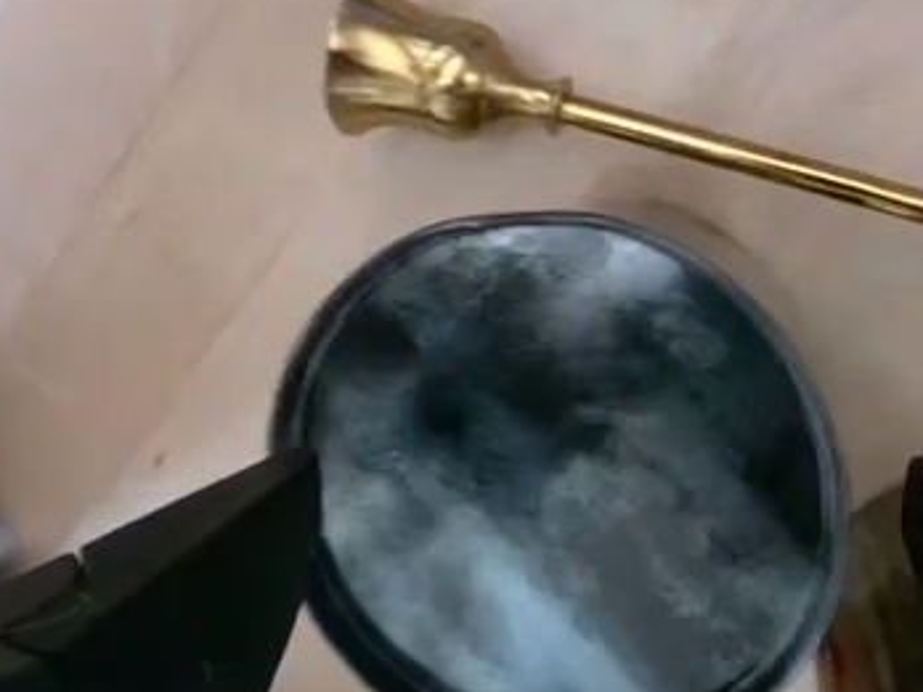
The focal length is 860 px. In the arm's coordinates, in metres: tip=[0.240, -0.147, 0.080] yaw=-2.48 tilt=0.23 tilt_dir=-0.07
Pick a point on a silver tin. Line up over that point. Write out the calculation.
Silver tin: pixel (560, 473)
Going straight down, the gripper lands at: (612, 466)
Error right in the picture ≈ -0.008 m
Error up in the picture ≈ -0.002 m
Picture right, in the arm's axes = (cos(yaw), sin(yaw)) = (cos(-2.48), sin(-2.48)) = (-0.789, -0.614)
Picture up, in the arm's axes = (-sin(yaw), cos(yaw)) = (0.614, -0.789)
Move = error right × picture right + error up × picture up = -0.008 × (-0.789, -0.614) + (-0.002) × (0.614, -0.789) = (0.005, 0.006) m
Goal = tip + move = (0.240, -0.147) + (0.005, 0.006) = (0.245, -0.141) m
Distance to move = √(0.005² + 0.006²) = 0.008 m
Lined up to begin with (within 0.02 m)? 0.008 < 0.02, so yes
